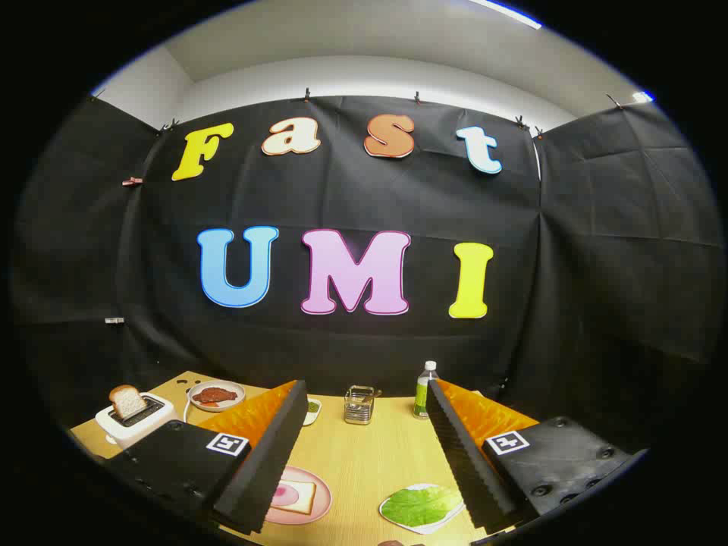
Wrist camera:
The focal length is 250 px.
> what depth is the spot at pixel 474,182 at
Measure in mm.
Approximately 892 mm.
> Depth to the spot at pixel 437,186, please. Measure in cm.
Approximately 88.0 cm.
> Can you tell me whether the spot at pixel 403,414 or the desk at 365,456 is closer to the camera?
The desk at 365,456.
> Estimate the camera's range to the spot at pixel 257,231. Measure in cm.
Approximately 82.7 cm.
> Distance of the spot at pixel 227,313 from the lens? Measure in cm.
Approximately 81.1 cm.
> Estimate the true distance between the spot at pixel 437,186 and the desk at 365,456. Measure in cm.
Approximately 102.2 cm.
